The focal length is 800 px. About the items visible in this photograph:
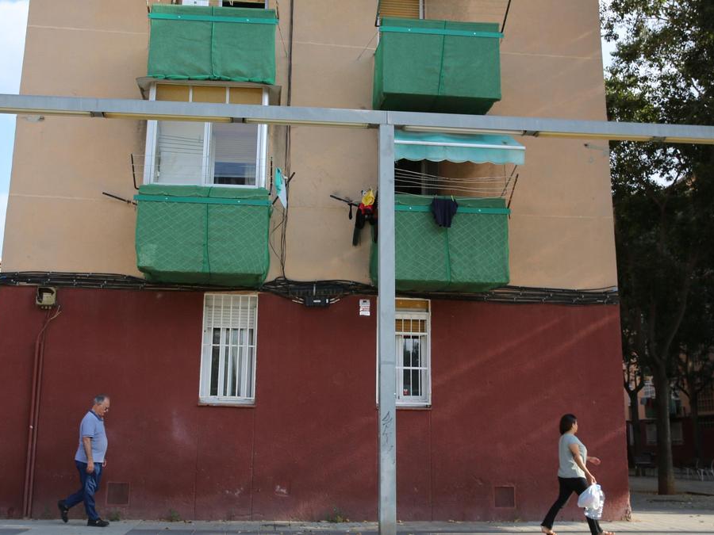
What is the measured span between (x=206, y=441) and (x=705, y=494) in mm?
14322

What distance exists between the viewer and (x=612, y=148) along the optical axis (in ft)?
66.1

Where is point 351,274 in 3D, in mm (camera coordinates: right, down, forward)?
(-84, 113, 12653)

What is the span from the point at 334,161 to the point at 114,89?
12.5 feet

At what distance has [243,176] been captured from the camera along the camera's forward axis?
12.8 m

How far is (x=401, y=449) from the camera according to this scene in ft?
39.9

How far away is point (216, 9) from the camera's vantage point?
1262cm

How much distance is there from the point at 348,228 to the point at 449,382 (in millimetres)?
2910

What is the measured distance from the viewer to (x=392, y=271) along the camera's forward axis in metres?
9.28

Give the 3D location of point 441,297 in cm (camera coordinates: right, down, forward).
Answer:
(135, 48, 1276)

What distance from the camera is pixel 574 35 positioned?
45.9 feet

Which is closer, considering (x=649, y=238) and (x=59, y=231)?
(x=59, y=231)

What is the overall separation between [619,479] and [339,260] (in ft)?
18.1

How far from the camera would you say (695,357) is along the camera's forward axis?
37.2 meters

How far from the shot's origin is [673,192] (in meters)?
19.9

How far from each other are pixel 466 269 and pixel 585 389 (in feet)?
9.26

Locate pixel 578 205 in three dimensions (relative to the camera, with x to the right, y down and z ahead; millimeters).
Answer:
(3677, -1028, 13351)

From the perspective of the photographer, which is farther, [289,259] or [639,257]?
[639,257]

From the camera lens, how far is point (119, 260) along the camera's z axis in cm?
1231

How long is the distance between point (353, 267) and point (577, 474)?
186 inches
